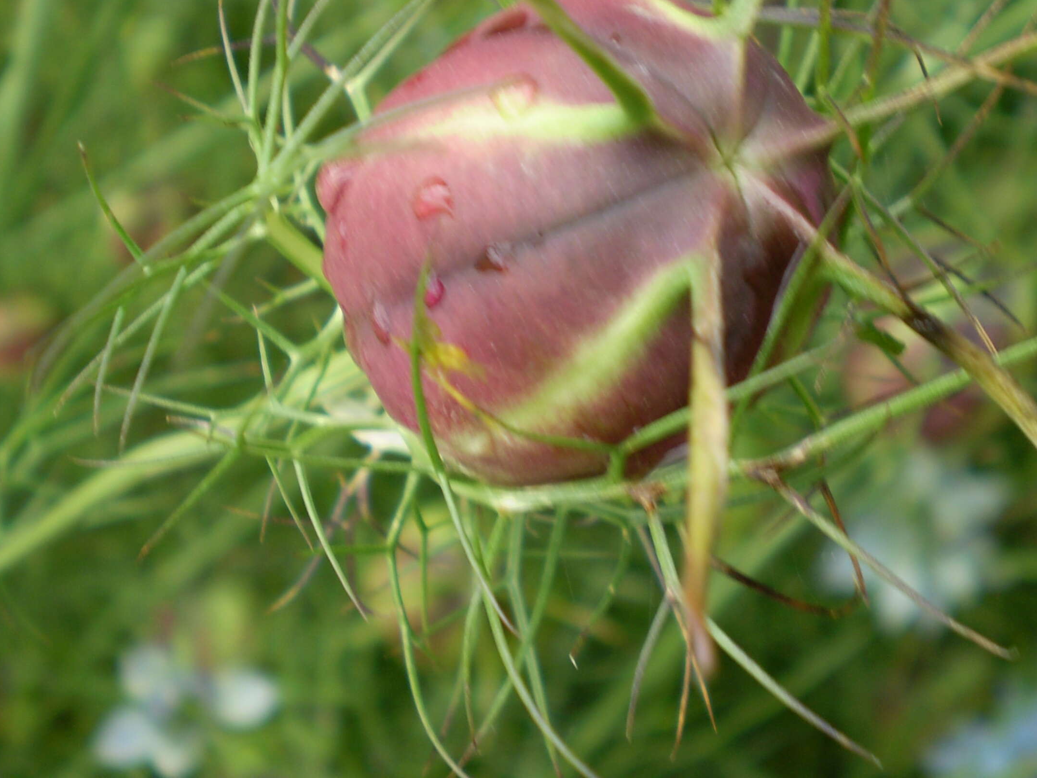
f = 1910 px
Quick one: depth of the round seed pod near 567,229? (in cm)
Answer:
About 9.1 cm.
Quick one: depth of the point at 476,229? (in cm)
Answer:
About 9.2 cm.
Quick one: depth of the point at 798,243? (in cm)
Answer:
About 9.3 cm.
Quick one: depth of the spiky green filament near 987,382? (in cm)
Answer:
About 8.7 cm.
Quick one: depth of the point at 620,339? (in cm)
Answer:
About 9.2 cm.
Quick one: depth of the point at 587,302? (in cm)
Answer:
About 9.2 cm.
